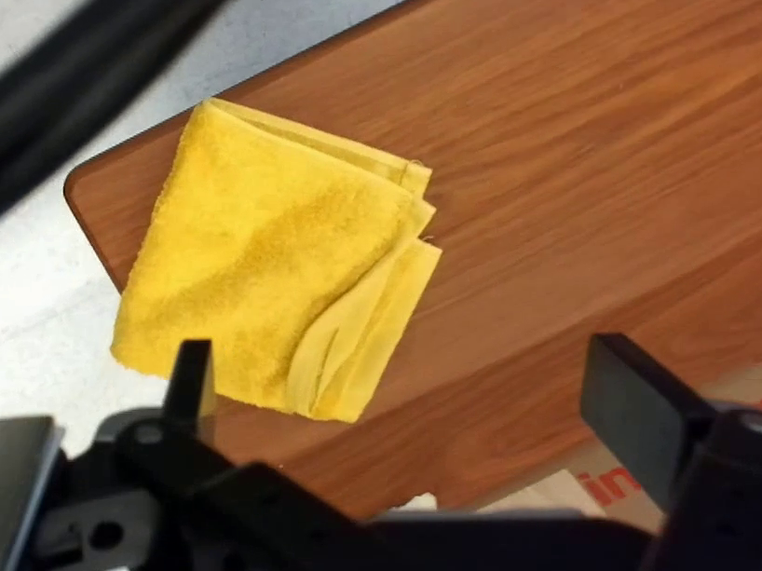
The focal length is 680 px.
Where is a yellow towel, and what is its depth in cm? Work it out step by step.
Position in the image: (285, 263)
Endpoints: (240, 400), (326, 134)
Apparent size = sqrt((326 - 240)**2 + (400 - 134)**2) = 280 px
Physical size ~ 16.8 cm
Distance from the camera = focal length * physical size / apparent size = 680 * 16.8 / 280 = 40.8 cm
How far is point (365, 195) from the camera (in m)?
0.396
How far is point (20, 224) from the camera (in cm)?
108.8
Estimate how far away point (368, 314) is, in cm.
40.9
